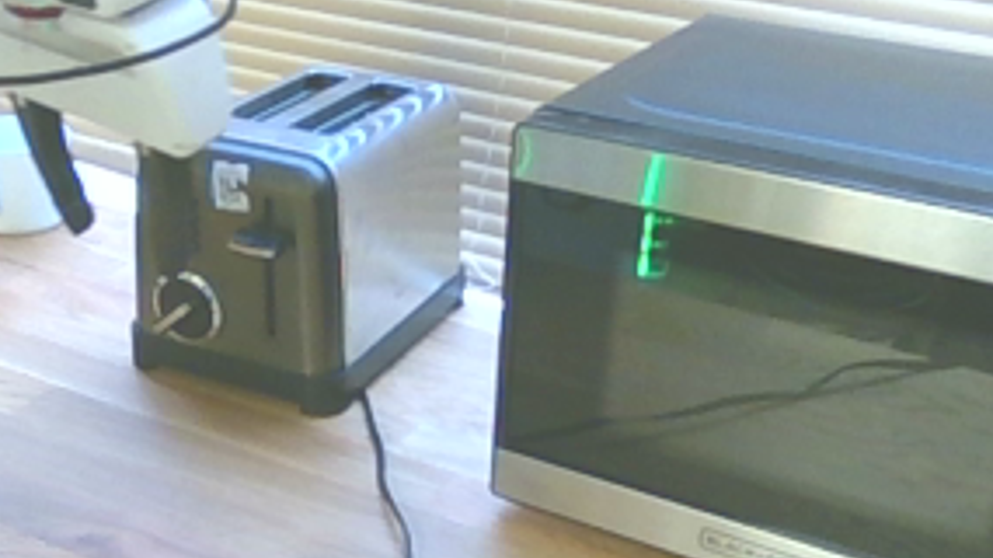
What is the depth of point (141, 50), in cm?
65.9
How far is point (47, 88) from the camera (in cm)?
75.0
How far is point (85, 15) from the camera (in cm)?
66.9
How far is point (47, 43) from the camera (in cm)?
72.6
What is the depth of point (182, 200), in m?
0.76
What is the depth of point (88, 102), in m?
0.73
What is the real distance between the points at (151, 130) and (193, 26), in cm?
6.0
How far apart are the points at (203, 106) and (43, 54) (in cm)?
10.9
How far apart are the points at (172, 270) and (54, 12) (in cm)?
15.7
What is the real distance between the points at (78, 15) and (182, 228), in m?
0.14
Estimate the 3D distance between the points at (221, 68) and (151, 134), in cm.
5.1
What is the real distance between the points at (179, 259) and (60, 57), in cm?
12.8
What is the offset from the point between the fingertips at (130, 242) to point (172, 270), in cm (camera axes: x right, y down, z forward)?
3.0, 2.0, -3.5
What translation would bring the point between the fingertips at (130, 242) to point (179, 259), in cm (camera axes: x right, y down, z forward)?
3.4, 1.5, -3.5
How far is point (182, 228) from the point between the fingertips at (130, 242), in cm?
6.0
